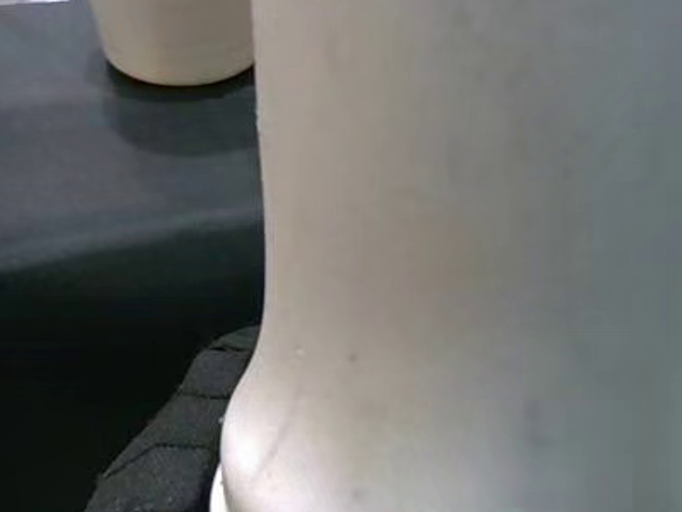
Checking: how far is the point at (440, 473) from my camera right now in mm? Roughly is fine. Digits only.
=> 54
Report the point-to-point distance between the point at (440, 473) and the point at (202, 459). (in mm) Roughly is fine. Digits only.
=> 25
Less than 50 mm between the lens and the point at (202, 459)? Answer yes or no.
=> No.
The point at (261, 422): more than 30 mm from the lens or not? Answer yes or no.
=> Yes.
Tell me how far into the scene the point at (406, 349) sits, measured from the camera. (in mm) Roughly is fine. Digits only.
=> 56
